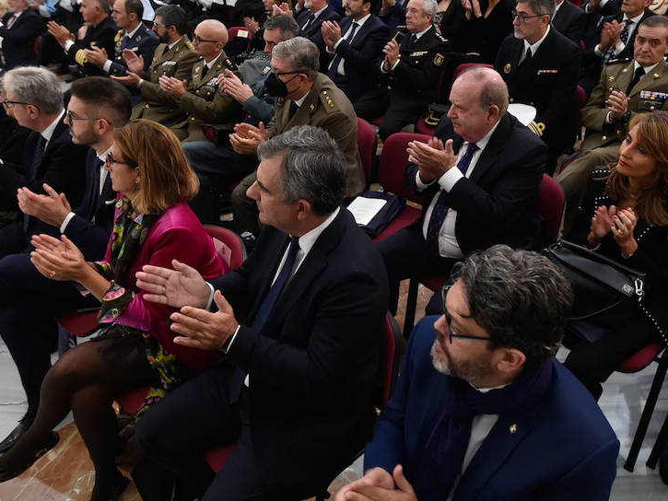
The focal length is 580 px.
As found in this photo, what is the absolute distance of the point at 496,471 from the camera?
1366 mm

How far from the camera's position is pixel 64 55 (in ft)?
21.9

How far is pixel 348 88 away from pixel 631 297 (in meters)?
3.15

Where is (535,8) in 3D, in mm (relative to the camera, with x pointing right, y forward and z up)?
(1340, 3637, 1603)

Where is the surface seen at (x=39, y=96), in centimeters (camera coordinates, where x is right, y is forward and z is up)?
(-145, 295, 77)

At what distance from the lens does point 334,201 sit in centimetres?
182

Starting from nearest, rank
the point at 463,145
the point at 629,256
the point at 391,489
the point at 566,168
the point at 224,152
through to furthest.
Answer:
the point at 391,489 < the point at 629,256 < the point at 463,145 < the point at 566,168 < the point at 224,152

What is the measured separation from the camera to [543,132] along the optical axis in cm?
377

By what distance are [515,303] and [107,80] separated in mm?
2272

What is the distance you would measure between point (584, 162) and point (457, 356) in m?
2.20

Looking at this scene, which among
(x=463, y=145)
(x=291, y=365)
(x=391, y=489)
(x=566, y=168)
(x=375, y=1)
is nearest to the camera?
(x=391, y=489)

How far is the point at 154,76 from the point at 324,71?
61.9 inches

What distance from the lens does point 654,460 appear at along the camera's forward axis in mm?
2336

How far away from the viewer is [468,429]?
1431mm

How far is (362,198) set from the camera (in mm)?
3193

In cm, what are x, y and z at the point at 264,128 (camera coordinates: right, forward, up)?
(-44, 375, 80)

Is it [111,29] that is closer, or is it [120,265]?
[120,265]

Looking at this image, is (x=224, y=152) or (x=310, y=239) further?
(x=224, y=152)

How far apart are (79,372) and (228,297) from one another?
2.03ft

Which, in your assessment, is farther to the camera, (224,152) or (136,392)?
(224,152)

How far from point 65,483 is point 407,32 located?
4028mm

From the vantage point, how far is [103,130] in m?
2.66

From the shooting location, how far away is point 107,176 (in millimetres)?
2631
